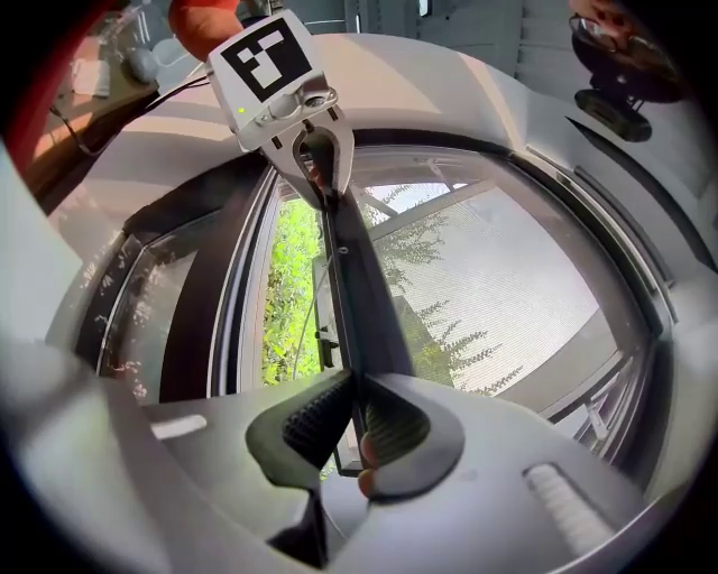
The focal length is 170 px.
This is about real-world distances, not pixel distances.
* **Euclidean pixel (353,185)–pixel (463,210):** 0.373 meters
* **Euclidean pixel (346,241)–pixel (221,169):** 0.463 meters
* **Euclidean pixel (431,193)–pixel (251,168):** 0.542 meters
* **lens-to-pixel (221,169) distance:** 0.318 meters
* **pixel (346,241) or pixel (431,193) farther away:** Pixel (431,193)
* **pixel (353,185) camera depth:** 0.451 meters
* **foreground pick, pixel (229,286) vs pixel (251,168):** Pixel (229,286)
